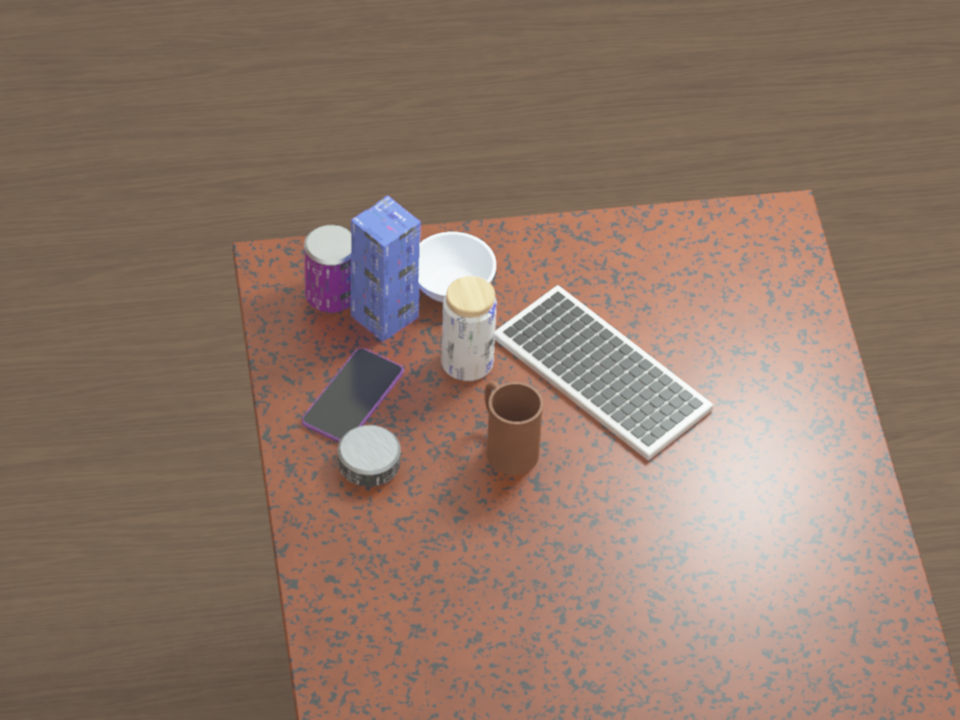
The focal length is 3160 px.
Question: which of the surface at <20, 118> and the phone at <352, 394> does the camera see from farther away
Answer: the surface at <20, 118>

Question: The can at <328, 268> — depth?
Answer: about 14.4 ft

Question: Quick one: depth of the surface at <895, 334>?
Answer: about 18.3 ft

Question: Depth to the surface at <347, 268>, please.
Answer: about 14.5 ft

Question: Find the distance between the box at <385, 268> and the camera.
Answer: about 14.2 ft

